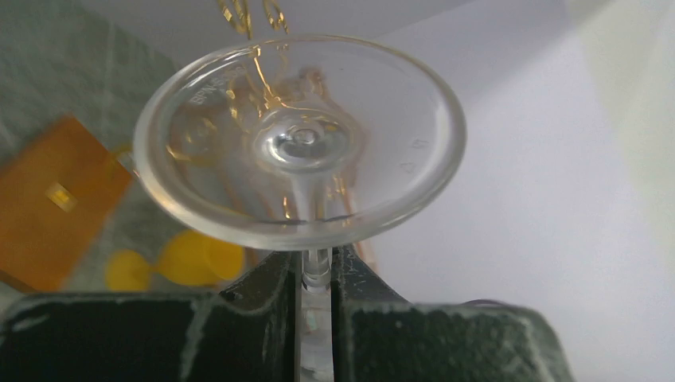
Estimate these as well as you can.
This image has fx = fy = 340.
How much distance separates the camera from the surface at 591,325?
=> 738 mm
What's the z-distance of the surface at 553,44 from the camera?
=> 783 mm
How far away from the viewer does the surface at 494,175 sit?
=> 798 mm
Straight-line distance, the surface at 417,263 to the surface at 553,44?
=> 599 mm
